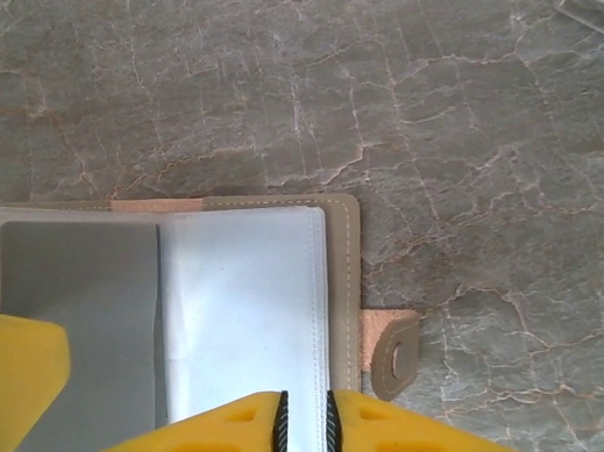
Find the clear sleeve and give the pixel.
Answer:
(237, 337)

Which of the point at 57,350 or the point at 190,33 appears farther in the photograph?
the point at 190,33

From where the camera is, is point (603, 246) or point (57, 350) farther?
point (603, 246)

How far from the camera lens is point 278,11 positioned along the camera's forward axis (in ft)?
0.558

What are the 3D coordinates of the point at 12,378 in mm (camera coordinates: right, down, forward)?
(-62, 33, 96)

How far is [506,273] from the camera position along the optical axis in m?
0.148

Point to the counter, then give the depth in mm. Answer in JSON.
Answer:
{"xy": [453, 116], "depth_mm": 153}

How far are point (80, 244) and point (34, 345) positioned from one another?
0.055 metres

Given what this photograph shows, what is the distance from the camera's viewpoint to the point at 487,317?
0.489ft

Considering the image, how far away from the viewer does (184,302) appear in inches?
6.64

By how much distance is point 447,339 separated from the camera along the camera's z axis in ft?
0.499

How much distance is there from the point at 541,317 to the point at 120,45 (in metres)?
0.189

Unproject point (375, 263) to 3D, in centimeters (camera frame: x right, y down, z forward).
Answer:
(2.6, 1.3, 15.9)

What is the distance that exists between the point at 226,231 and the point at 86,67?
0.321ft

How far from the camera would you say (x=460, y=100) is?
15.3 centimetres

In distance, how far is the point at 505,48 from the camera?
14.9 centimetres

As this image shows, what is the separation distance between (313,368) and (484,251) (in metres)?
0.070

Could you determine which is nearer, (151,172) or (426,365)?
(426,365)

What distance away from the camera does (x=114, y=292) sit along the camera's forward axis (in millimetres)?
161
